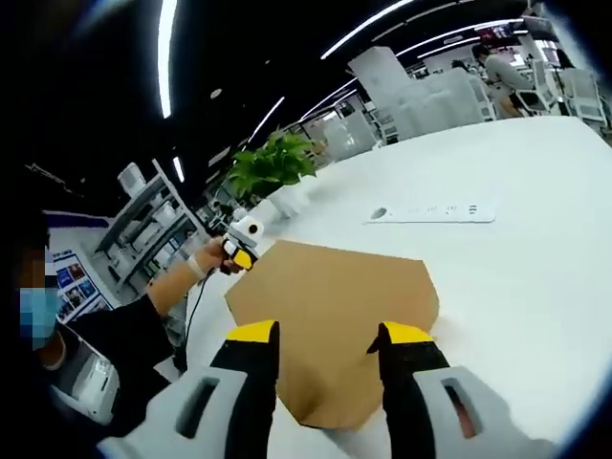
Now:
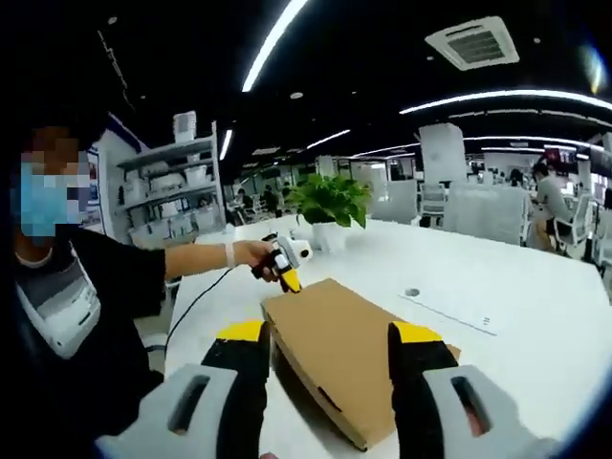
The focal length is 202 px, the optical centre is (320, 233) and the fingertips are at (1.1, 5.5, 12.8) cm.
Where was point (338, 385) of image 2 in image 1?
[314, 356]
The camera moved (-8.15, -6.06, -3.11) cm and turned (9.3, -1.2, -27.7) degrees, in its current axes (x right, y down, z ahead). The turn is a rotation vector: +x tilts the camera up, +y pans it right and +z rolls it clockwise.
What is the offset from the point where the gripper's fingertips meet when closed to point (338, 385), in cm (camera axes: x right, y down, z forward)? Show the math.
Match in image 1: (314, 356)
Lens distortion: too large to triangulate
Estimated depth ≈ 16.7 cm
Right of the camera ≈ 1.9 cm
Down from the camera ≈ 16.1 cm
From the fingertips = (right, down, depth) - fingertips = (1.9, 16.1, 16.7) - (1.1, 5.5, 12.8) = (0.8, 10.6, 3.9) cm
Between the fingers? no
